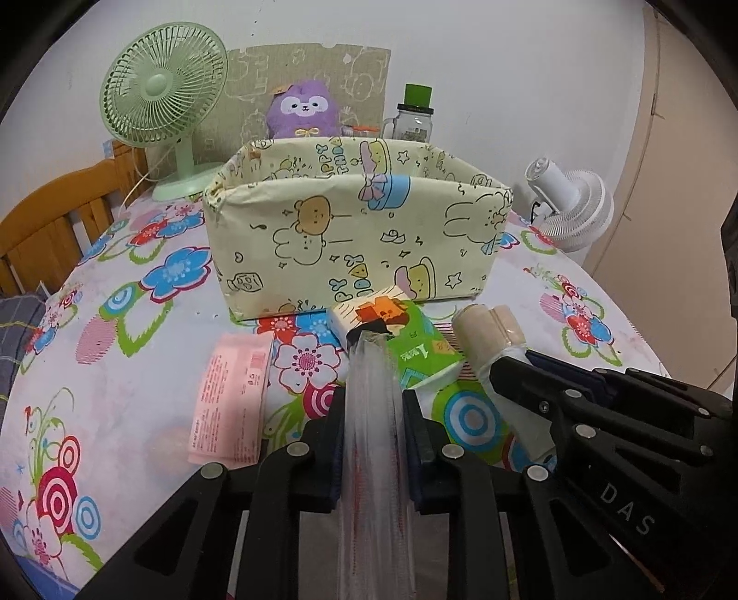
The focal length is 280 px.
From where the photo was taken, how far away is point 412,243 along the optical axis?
6.82 inches

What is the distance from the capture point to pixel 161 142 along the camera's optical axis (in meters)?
0.284

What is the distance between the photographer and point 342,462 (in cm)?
7.5

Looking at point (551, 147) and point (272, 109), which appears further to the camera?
point (551, 147)

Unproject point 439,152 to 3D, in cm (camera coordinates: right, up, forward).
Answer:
(6.8, 17.0, 24.0)

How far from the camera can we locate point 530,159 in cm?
68.4

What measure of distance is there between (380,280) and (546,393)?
0.126 meters

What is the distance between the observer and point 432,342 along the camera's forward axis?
6.17 inches

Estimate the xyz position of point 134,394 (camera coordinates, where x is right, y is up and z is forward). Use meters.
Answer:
(-0.157, -0.048, 0.134)

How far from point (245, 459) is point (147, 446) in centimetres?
6.8

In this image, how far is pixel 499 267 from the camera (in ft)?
0.905

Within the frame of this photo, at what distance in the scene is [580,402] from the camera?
8.1cm

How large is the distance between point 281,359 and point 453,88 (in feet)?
2.412

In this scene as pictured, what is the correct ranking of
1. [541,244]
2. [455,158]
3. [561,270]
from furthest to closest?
[541,244], [561,270], [455,158]

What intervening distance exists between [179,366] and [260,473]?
136 mm

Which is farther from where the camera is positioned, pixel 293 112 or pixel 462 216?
pixel 293 112

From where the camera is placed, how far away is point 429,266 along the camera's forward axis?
0.190 meters

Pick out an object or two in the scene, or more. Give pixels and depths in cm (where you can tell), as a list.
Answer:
- cream cartoon-print fabric box [360,240]: 16.4 cm
- purple plush [305,109]: 40.6 cm
- pink packet [231,397]: 13.9 cm
- beige packet [485,333]: 13.9 cm
- clear crinkly plastic packet [374,443]
- green fan [162,93]
